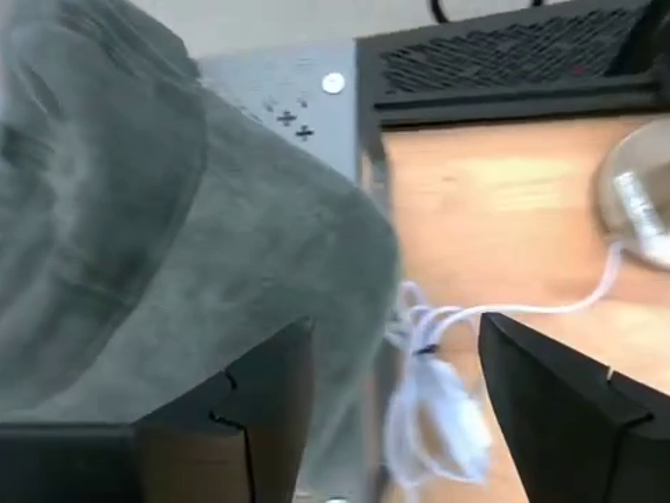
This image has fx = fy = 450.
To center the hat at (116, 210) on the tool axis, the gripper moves 8 centimeters to the left and 2 centimeters up.
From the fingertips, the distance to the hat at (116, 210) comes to 9 centimeters.
